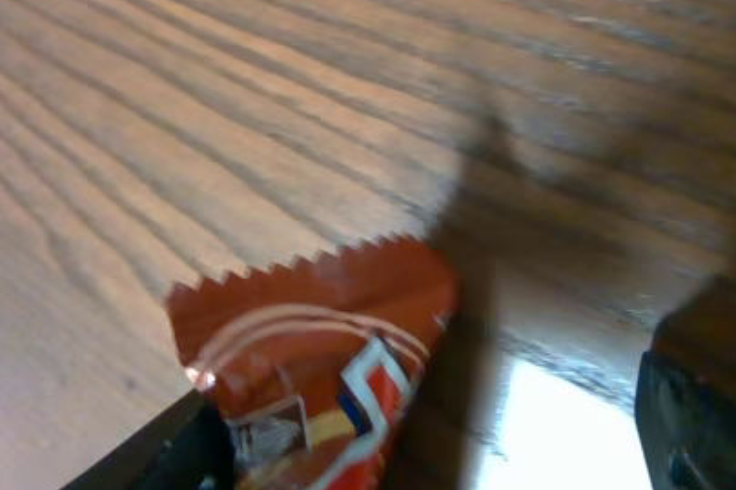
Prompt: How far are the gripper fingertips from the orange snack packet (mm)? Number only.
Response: 25

